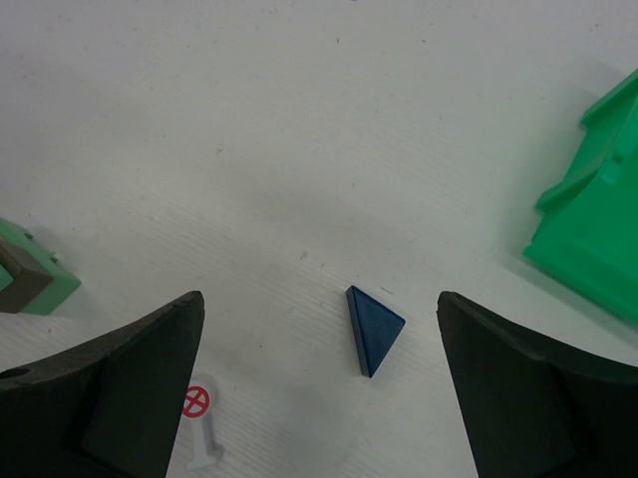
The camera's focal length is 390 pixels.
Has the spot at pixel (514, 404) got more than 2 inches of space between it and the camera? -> yes
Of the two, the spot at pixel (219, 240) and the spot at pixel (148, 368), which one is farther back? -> The spot at pixel (219, 240) is further.
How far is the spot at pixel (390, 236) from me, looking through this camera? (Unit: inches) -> Looks like 11.0 inches.
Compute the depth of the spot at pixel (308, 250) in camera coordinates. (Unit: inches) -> Maybe 10.8 inches.
